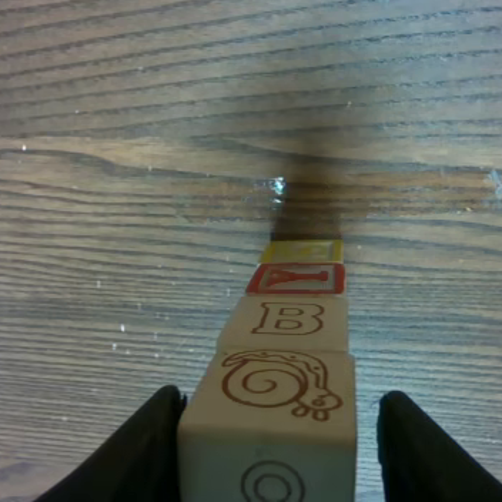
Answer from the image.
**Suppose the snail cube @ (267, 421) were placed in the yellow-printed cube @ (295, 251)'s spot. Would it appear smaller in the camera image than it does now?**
Yes.

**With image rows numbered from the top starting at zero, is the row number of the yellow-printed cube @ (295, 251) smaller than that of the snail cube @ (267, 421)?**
Yes.

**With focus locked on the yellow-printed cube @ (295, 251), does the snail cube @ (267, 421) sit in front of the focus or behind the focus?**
In front of the focus.

